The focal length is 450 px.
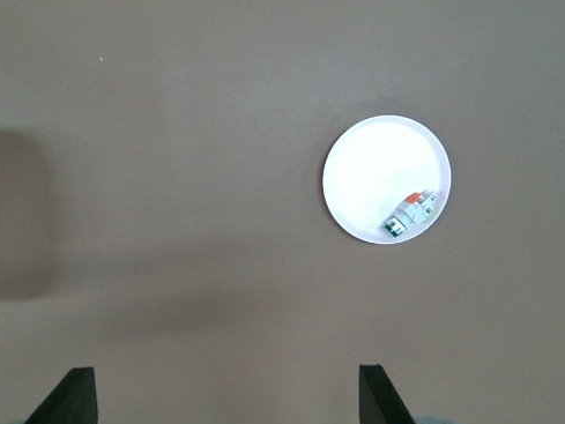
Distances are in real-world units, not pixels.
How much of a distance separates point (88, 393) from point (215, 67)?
56.0 centimetres

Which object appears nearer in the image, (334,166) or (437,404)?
(334,166)

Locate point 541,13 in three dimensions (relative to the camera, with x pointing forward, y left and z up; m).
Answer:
(0.650, -0.366, 0.282)

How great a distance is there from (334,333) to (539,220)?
13.76 inches

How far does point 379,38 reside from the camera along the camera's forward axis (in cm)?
64.2

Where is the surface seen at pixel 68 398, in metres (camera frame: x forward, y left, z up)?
(0.124, 0.061, -0.054)

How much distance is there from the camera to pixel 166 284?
0.665 m

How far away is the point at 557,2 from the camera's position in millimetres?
650

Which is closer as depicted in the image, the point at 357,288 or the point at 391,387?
the point at 391,387

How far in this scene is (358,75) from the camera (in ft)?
2.120

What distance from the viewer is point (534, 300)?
70.0 centimetres

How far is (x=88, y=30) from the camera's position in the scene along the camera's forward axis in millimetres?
616

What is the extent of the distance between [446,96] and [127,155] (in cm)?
47.0

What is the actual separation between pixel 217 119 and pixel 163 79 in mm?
96

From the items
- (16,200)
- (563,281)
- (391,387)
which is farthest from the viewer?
(563,281)

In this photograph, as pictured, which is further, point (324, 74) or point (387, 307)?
point (387, 307)

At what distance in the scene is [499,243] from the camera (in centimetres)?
68.6

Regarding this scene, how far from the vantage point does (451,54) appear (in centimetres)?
65.0

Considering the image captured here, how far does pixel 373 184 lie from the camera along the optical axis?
66.2cm

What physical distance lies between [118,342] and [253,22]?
51.5 centimetres

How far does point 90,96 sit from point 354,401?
0.608 m

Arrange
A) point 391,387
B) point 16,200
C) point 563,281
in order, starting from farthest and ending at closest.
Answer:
point 563,281, point 16,200, point 391,387

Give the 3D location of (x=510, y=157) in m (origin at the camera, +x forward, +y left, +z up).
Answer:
(0.672, -0.333, 0.080)
